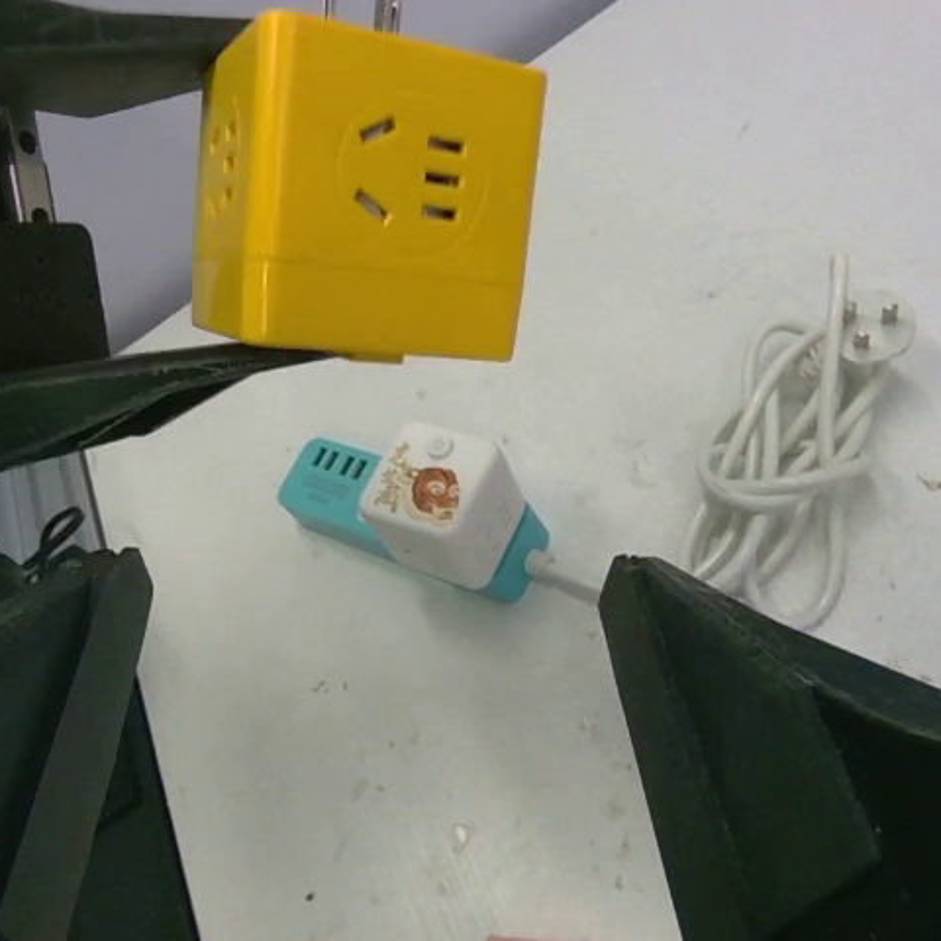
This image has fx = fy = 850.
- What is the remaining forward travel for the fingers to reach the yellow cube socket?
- 0.064 m
